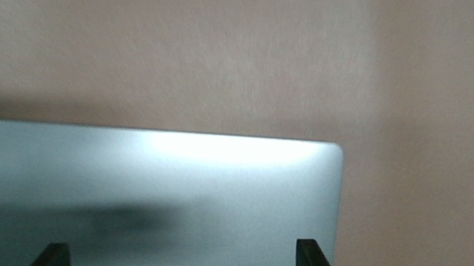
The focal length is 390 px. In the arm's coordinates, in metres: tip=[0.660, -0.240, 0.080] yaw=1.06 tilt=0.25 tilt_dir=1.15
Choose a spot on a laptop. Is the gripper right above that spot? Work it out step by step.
Laptop: at (186, 190)
Where the gripper would land: (162, 195)
Gap right in the image ~ 0.015 m
Gap up in the image ~ 0.002 m
Image right, in the arm's axes = (cos(yaw), sin(yaw)) = (cos(1.06), sin(1.06)) = (0.489, 0.872)
Image up, in the arm's axes = (-sin(yaw), cos(yaw)) = (-0.872, 0.489)
Move = gap right * image right + gap up * image up = 0.015 * (0.489, 0.872) + 0.002 * (-0.872, 0.489) = (0.006, 0.014) m
Target = tip + move = (0.660, -0.240) + (0.006, 0.014) = (0.666, -0.226) m
Distance to move = sqrt(0.006**2 + 0.014**2) = 0.015 m
Lined up (within 0.02 m)? 0.015 < 0.02, so yes
